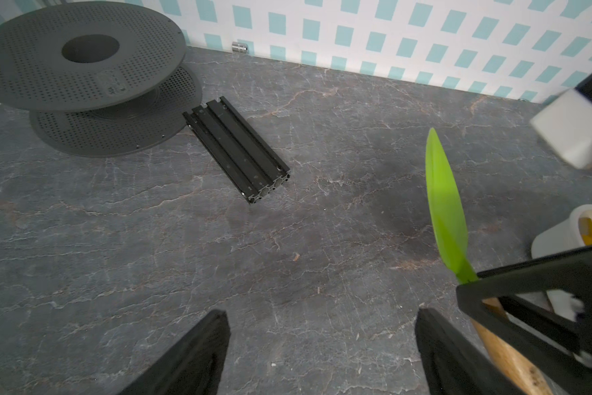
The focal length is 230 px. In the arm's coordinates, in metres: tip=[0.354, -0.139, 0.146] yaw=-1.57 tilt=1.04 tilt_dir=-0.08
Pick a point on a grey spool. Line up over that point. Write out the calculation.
Grey spool: pixel (122, 129)
Where the gripper would land: (298, 336)
Gap right in the image ≈ -0.234 m
Gap up in the image ≈ 0.210 m
Image right, in the arm's axes = (cos(yaw), sin(yaw)) = (cos(-1.57), sin(-1.57)) = (0.001, -1.000)
Image up, in the arm's axes = (-sin(yaw), cos(yaw)) = (1.000, 0.001)
Move = gap right * image right + gap up * image up = -0.234 * (0.001, -1.000) + 0.210 * (1.000, 0.001) = (0.210, 0.234) m
New position = tip + move = (0.354, -0.139) + (0.210, 0.234) = (0.564, 0.095) m
Length of the move = sqrt(0.210^2 + 0.234^2) = 0.314 m
Lined up before moving (within 0.02 m)? 0.314 >= 0.02, so no
